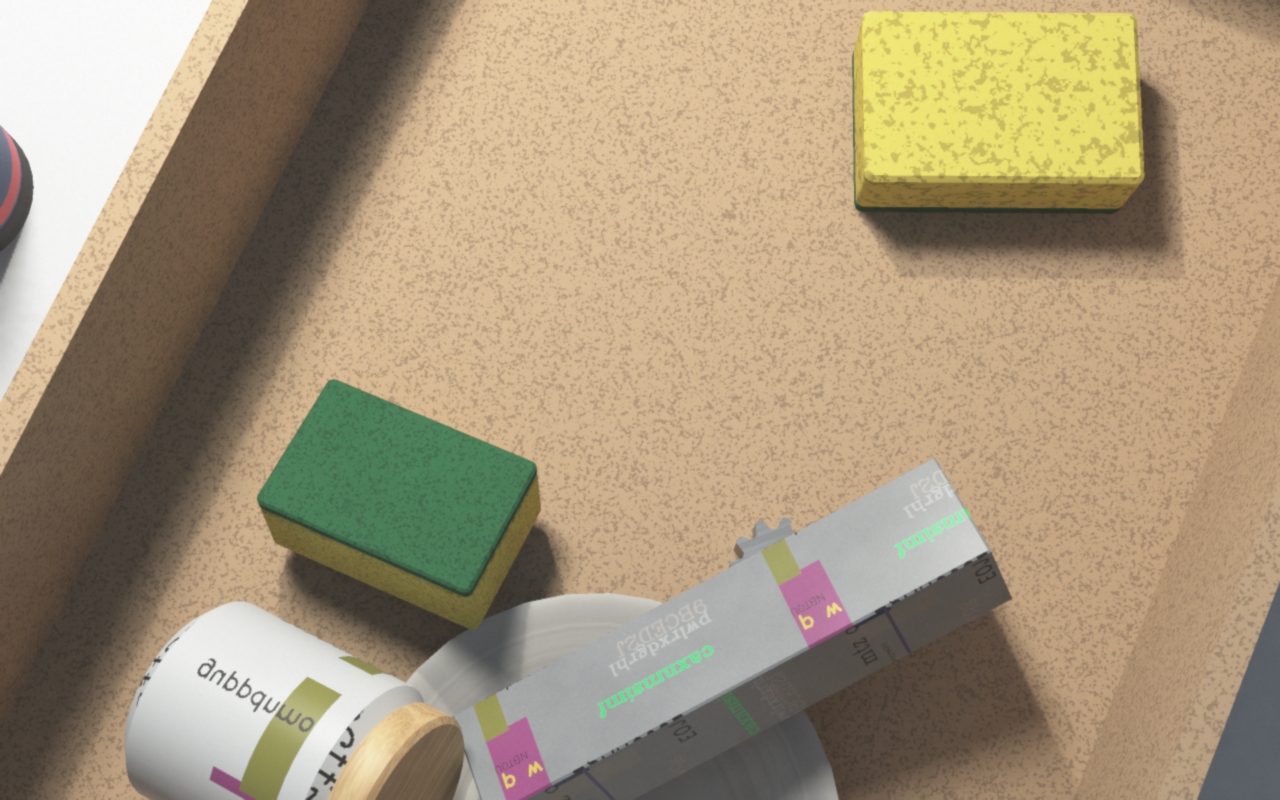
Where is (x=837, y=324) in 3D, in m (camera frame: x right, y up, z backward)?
(0.077, 0.030, -0.736)

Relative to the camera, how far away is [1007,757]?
70.2 cm

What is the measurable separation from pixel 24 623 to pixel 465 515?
6.60 inches

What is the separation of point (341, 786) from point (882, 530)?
0.201m

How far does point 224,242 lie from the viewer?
2.358ft

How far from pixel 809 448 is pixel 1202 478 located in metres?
0.150

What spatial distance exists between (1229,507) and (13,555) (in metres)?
0.422

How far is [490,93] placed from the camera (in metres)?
0.756

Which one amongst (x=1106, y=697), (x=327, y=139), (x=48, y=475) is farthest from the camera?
(x=327, y=139)

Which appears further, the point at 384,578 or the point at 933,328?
the point at 933,328

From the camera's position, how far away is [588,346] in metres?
0.735

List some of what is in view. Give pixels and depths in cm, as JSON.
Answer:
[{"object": "sponge", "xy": [996, 112], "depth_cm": 71.0}]

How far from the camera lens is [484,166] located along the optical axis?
2.460 feet

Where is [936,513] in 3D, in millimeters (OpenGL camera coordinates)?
(101, -39, -643)

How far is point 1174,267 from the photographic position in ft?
2.427

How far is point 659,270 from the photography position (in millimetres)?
741

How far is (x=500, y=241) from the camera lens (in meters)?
0.743

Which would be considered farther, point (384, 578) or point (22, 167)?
point (22, 167)
